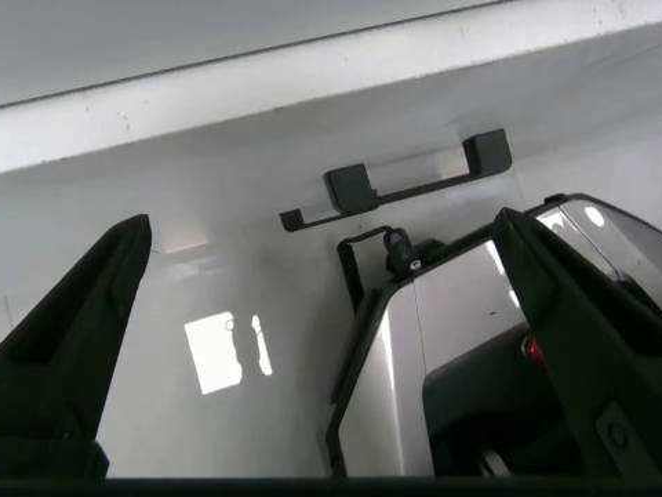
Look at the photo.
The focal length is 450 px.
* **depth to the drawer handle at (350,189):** 22.9 centimeters.
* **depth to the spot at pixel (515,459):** 52.2 centimeters.
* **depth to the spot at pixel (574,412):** 9.9 centimeters.
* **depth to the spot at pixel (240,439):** 58.2 centimeters.
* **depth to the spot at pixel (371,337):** 46.0 centimeters.
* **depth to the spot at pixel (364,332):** 46.7 centimeters.
